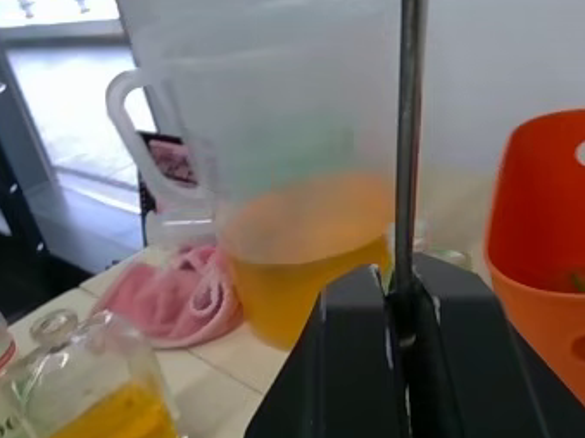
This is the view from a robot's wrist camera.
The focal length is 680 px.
Operator: When you look at this photo, can you tell me which of the two, the spot at pixel [268, 435] or the spot at pixel [164, 252], is positioned farther away from the camera that took it?
Robot: The spot at pixel [164, 252]
Operator: I'd like to know the distance between the spot at pixel [164, 252] and the spot at pixel [397, 276]. (Unit: millimeters)
Robot: ~683 millimeters
Operator: which of the spot at pixel [397, 276] and the spot at pixel [42, 416] does the camera see from farther away
Robot: The spot at pixel [42, 416]
Operator: Give the 3D distance separating the spot at pixel [150, 419] and the spot at pixel [268, 435]. (Unit: millimeters)
Robot: ~419 millimeters
Operator: Is the spot at pixel [7, 368] at less than 180 millimeters from the camera? (yes/no)
Robot: No
Operator: What's the length of the vector from the spot at pixel [7, 368] to the spot at pixel [42, 416], in millimeters?
Robot: ~41 millimeters
Operator: Say the depth of the spot at pixel [150, 419]. (Unit: millimeters)
Robot: ~457 millimeters
Operator: Checking: how far is the spot at pixel [366, 135] from my camera right now, in millimeters?
Robot: ~515 millimeters
